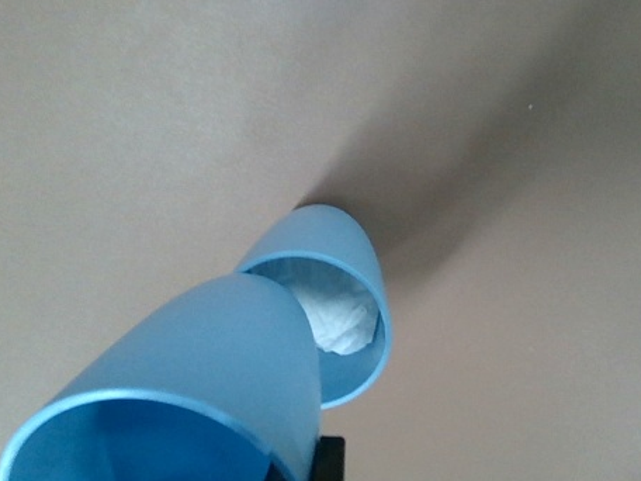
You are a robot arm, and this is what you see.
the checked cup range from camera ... checked cup not found
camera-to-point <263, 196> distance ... 32 cm
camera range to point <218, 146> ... 32 cm
